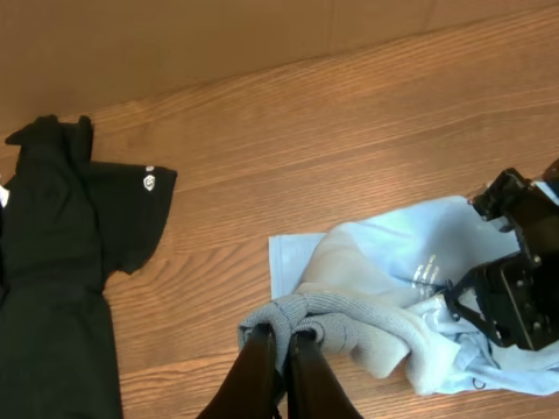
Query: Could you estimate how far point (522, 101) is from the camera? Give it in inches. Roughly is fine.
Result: 20 inches.
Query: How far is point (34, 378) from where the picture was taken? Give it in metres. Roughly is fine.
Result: 0.42 metres.
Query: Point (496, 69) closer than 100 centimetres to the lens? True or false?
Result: True.
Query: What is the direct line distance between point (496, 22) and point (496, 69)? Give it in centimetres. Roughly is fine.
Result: 9 centimetres.
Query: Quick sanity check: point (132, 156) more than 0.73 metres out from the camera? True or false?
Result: False.
